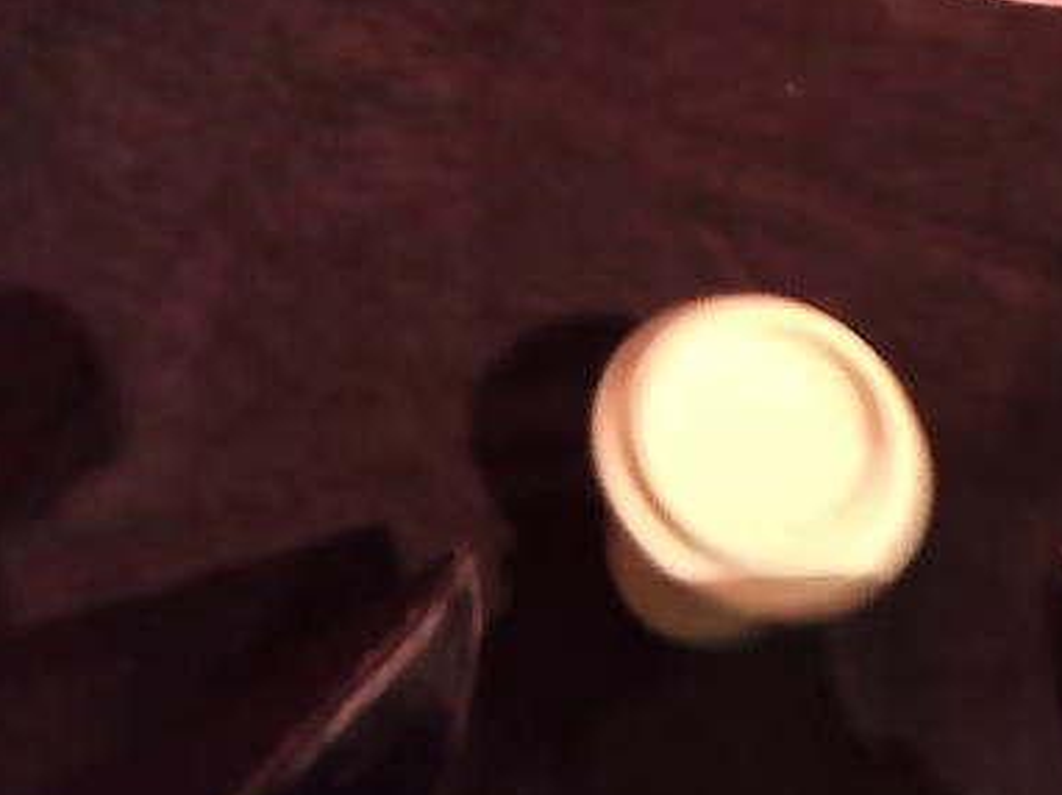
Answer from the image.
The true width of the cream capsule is 1.4 in.
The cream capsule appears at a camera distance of 5.2 in.
